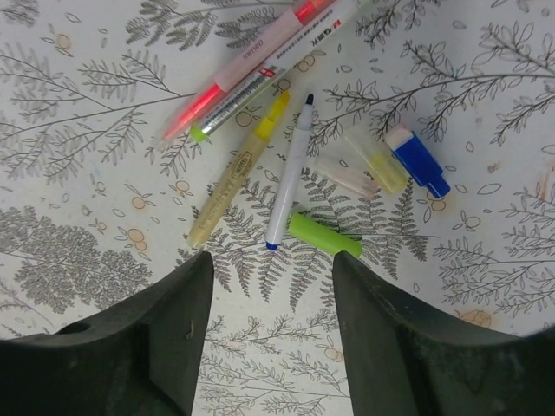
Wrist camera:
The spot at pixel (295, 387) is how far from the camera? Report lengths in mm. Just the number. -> 266
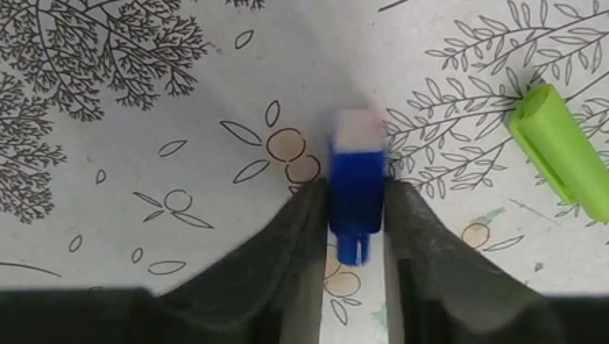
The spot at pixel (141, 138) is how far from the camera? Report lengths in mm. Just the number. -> 146
